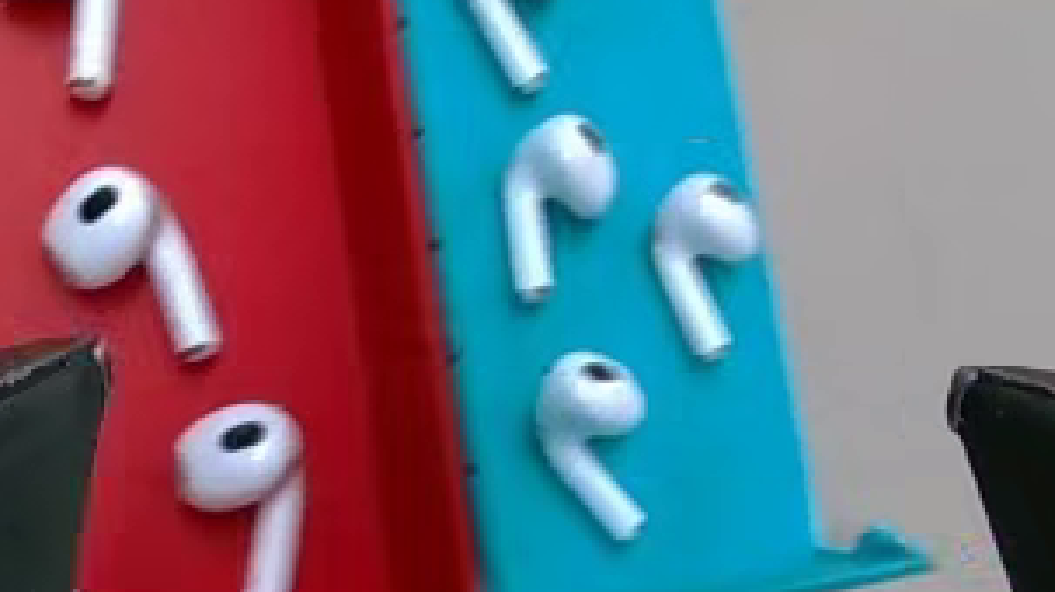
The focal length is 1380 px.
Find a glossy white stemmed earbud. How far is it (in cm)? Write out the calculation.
Location: (106, 224)
Edge pixels: (62, 199), (208, 300)
Size in the image = √((208 - 62)² + (300 - 199)²) = 178 px
Real size ≈ 2.5 cm
Distance from the camera = focal length · real size / size in the image = 1380 · 2.5 / 178 = 19.4 cm
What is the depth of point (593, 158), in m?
0.223
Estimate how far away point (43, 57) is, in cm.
20.7
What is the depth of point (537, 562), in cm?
21.4
